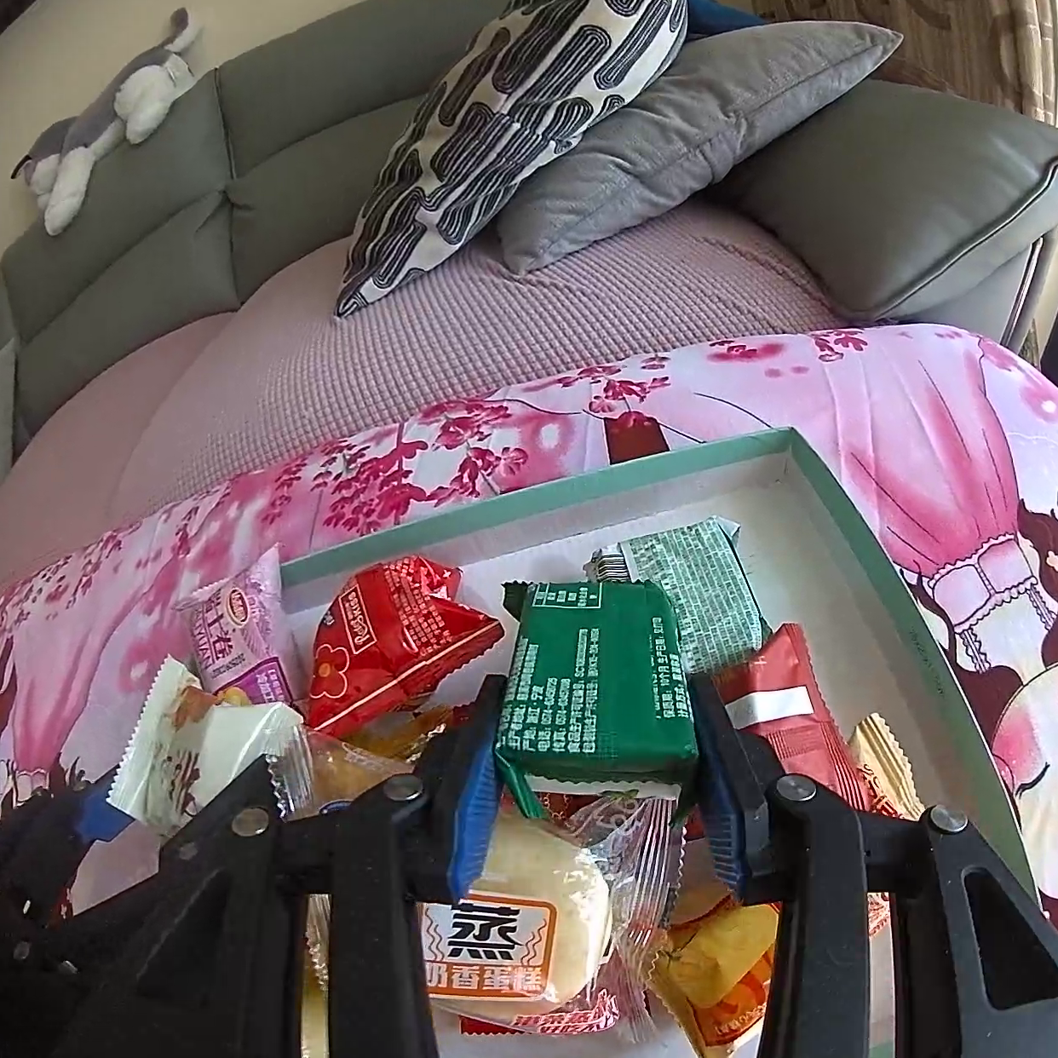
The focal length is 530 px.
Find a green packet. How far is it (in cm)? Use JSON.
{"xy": [596, 684], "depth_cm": 10.5}
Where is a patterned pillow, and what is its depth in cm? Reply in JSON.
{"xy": [515, 113], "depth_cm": 27.3}
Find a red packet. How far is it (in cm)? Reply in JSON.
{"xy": [396, 641], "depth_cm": 15.9}
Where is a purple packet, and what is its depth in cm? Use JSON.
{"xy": [238, 633], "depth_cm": 17.4}
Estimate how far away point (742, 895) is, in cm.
6.5
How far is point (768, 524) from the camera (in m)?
0.213
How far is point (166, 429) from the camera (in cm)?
38.9
